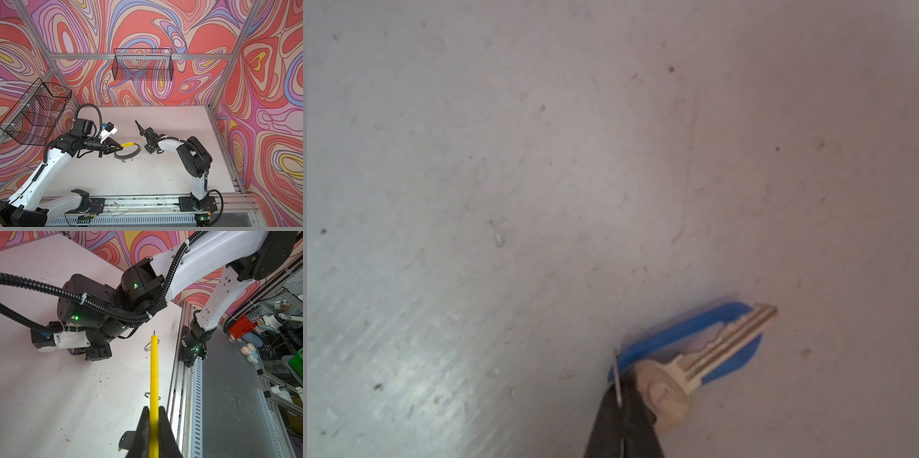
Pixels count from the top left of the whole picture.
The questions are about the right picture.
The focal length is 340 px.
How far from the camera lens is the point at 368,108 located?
8.8 cm

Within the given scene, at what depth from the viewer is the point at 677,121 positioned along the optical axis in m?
0.10

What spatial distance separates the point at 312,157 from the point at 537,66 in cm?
6.1

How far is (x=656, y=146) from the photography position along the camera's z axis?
0.327ft

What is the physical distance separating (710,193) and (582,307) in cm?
5.0

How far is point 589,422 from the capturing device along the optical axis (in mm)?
102

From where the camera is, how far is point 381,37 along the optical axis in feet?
0.29

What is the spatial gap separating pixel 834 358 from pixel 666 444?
0.202 ft

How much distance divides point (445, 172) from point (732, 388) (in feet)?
0.34

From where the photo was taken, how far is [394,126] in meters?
0.09

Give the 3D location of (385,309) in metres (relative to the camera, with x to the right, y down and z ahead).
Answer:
(-0.061, 0.020, 0.092)

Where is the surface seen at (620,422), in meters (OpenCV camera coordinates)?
(0.002, 0.042, 0.081)

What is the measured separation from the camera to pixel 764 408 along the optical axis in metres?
0.11

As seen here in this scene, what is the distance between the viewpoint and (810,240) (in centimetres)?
10.9
